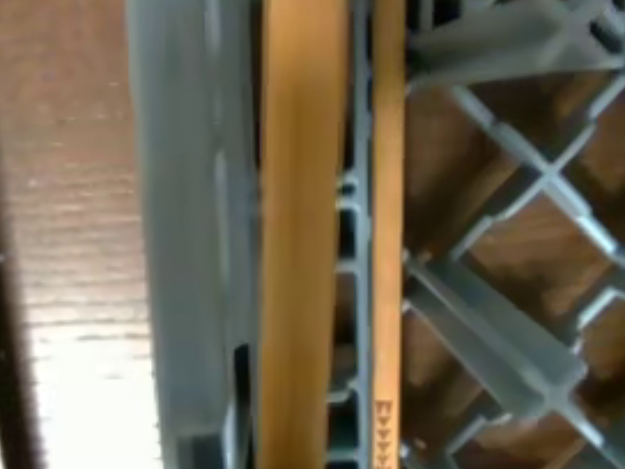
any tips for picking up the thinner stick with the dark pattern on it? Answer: Grip it lightly across its narrow width and lift it straight up so it doesn't snag on the grey plastic next to it.
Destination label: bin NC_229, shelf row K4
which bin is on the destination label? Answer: The label says bin NC_229.
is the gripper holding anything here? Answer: Nothing clearly in its grip
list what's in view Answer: Two long wooden sticks, a grey plastic lattice structure like a basket, and a brown wood-look surface.
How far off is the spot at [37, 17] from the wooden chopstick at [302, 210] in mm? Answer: About 134mm.
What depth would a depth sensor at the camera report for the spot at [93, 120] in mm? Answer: About 187mm.
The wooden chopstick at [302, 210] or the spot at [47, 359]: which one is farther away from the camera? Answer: The spot at [47, 359].
